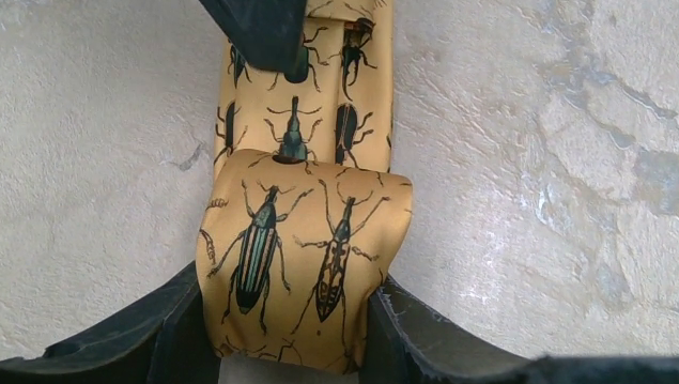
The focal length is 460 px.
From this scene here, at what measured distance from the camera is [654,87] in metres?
0.18

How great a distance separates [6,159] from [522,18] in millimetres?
201

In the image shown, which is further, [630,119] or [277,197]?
[630,119]

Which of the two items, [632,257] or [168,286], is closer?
[168,286]

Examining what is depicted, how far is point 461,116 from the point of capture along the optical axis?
0.17 metres

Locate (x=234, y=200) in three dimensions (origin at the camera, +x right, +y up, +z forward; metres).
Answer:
(-0.026, -0.002, 0.115)

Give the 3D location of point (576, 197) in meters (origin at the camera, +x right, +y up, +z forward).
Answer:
(0.084, -0.002, 0.169)

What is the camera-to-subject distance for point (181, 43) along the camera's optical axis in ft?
0.56

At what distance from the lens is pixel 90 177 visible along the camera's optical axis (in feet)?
0.51

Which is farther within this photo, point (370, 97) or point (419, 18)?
point (419, 18)

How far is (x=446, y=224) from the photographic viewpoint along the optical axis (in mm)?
163

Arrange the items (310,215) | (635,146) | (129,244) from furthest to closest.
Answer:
(635,146) → (129,244) → (310,215)

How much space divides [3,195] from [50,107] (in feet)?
0.12

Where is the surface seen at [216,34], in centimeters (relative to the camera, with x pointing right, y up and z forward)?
(-4.7, 6.0, 17.3)

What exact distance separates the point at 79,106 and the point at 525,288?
0.559 feet

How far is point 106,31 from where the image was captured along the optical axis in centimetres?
17.0

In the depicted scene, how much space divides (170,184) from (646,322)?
0.17 metres

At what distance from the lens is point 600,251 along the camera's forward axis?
16.5 cm

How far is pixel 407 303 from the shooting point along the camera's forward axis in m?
0.10

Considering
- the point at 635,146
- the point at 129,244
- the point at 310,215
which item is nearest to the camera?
the point at 310,215

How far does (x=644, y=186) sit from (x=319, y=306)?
140 millimetres

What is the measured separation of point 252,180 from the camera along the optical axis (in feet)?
0.39

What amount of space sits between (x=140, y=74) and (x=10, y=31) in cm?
5.5
